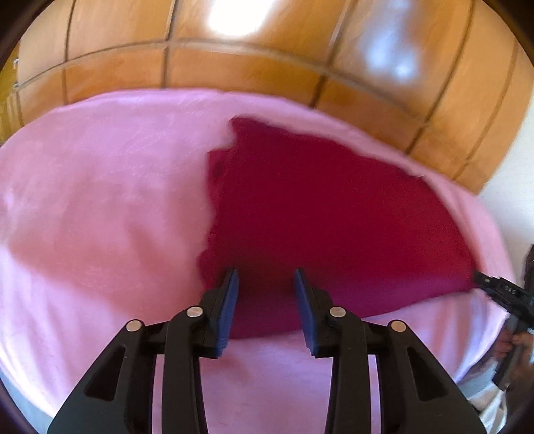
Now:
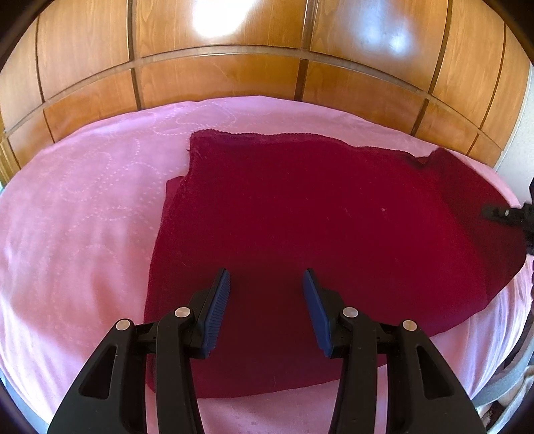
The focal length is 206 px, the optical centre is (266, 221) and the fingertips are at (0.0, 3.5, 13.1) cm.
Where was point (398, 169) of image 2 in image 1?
[392, 182]
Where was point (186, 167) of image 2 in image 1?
[221, 144]
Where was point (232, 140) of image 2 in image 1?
[267, 129]
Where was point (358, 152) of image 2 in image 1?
[364, 161]
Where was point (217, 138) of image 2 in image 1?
[255, 125]
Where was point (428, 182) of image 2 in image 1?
[413, 198]
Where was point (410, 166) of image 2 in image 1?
[401, 181]
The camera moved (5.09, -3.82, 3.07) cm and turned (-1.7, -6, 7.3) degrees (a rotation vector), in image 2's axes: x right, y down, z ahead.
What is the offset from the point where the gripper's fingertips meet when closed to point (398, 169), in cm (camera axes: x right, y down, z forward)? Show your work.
Same point in image 1: (392, 182)
Lens distortion: too large to triangulate
Depth by eye ≈ 22.9 cm
Right of the camera ≈ 17.9 cm
Down from the camera ≈ -7.1 cm
From the fingertips = (right, down, depth) − fingertips = (17.9, -7.1, 22.9) − (0.0, 3.5, 13.1) = (17.9, -10.6, 9.8) cm
Between the fingers? no
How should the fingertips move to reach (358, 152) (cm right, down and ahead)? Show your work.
Same point in image 1: (364, 161)
Lens distortion: too large to triangulate
Depth by eye ≈ 22.6 cm
Right of the camera ≈ 11.4 cm
Down from the camera ≈ -8.5 cm
From the fingertips = (right, down, depth) − fingertips = (11.4, -8.5, 22.6) − (0.0, 3.5, 13.1) = (11.4, -12.0, 9.5) cm
Between the fingers? no
